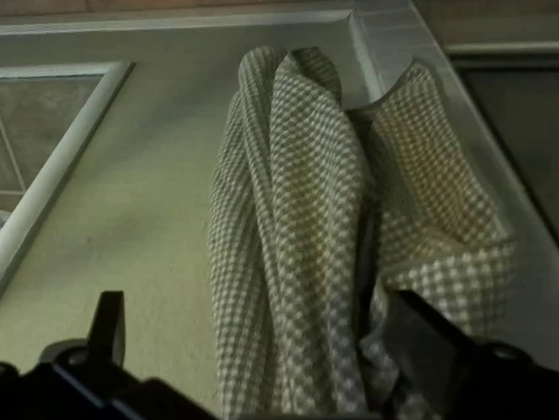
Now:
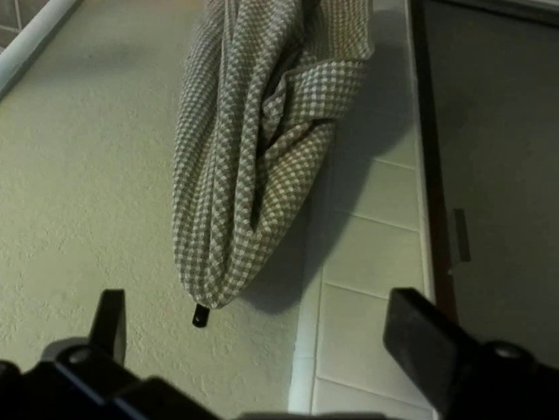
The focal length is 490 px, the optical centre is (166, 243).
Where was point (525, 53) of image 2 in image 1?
out of view
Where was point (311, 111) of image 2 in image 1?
hidden
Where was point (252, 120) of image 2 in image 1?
[350, 385]
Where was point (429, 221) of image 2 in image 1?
out of view
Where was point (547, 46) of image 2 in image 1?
out of view
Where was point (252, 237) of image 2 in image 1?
out of view
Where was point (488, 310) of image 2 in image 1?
out of view
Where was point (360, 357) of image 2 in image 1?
out of view
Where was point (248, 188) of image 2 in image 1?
out of view
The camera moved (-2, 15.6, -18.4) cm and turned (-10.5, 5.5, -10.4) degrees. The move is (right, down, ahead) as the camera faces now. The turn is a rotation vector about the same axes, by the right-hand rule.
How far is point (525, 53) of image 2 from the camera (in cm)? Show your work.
Same point in image 1: out of view, so can't triangulate
Estimated depth ≈ 114.6 cm
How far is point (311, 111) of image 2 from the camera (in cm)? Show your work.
Same point in image 1: hidden, so can't triangulate
Estimated depth ≈ 47.7 cm
